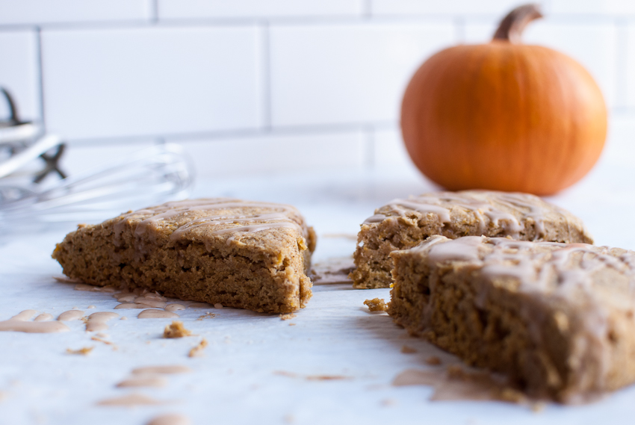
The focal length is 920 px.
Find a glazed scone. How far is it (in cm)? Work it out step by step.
Pixel: (200, 254)
Edge pixels: (57, 247), (310, 258)
Apparent size = √((310 - 57)² + (258 - 247)²) = 253 px
Real size ≈ 9.5 cm
Distance from the camera = focal length × real size / apparent size = 920 × 9.5 / 253 = 34.5 cm
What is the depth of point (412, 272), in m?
0.321
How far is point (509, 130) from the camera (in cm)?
44.8
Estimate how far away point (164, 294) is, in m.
0.351
